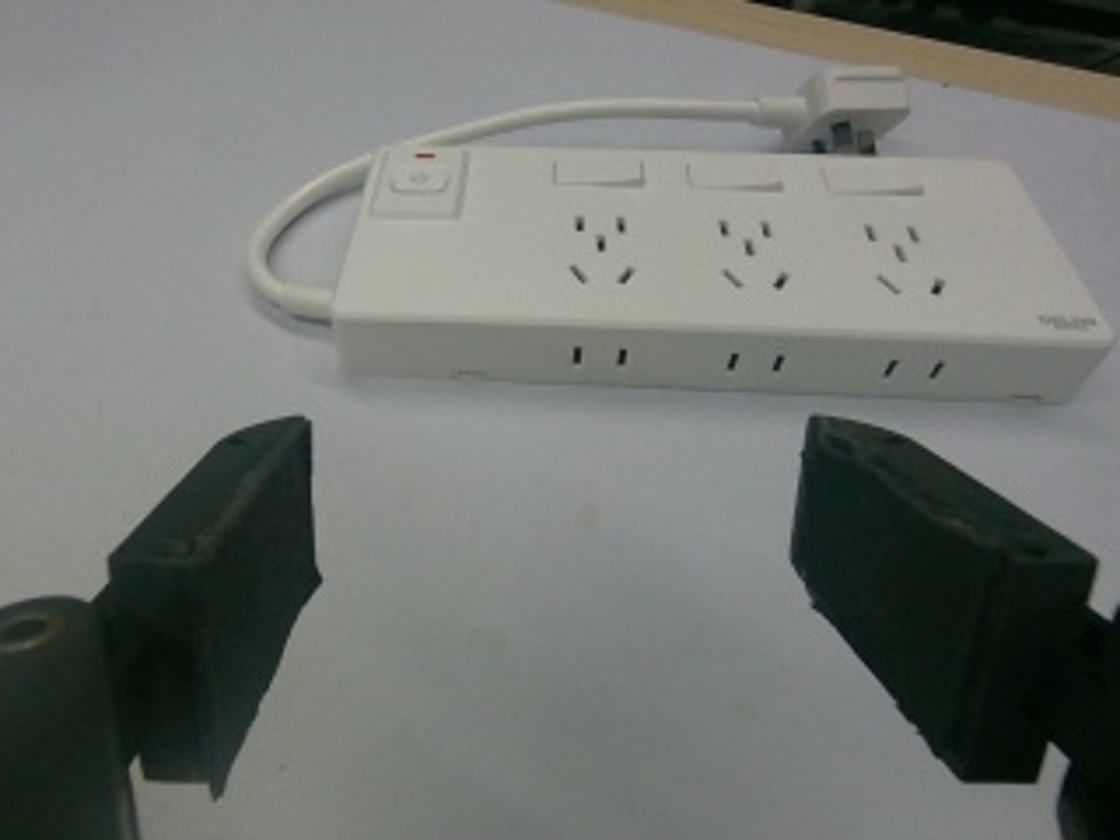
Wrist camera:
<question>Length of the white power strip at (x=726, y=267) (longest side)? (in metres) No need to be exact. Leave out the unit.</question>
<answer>0.25</answer>
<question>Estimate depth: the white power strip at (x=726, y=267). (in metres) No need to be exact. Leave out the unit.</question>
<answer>0.22</answer>
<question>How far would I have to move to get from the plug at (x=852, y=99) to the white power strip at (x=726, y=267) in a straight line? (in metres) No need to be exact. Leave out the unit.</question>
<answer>0.10</answer>
